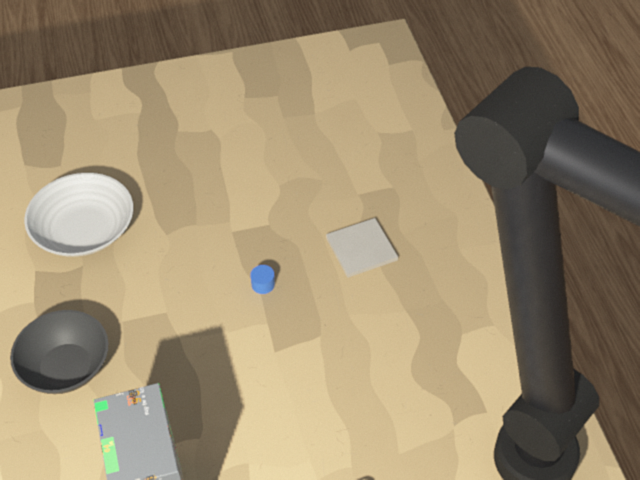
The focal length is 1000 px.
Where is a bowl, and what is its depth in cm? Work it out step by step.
Pixel: (59, 352)
Opposite edges: (11, 352), (106, 352)
Span in the image = 106 − 11 = 95 px
Physical span ≈ 10.9 cm
Depth = focal length × physical span ÷ span in the image = 1000 × 10.9 ÷ 95 = 114.7 cm
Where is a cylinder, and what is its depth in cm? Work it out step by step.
Pixel: (262, 279)
Opposite edges: (262, 265), (262, 293)
Span in the image = 293 − 265 = 28 px
Physical span ≈ 3.5 cm
Depth = focal length × physical span ÷ span in the image = 1000 × 3.5 ÷ 28 = 125.0 cm
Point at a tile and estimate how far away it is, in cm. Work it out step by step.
Pixel: (361, 247)
Opposite edges: (336, 256), (386, 238)
Span in the image = √((386 − 336)² + (256 − 238)²) = 53 px
Physical span ≈ 7.0 cm
Depth = focal length × physical span ÷ span in the image = 1000 × 7.0 ÷ 53 = 132.1 cm
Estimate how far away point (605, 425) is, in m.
1.876
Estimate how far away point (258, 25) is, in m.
2.606
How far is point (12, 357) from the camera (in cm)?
115.6
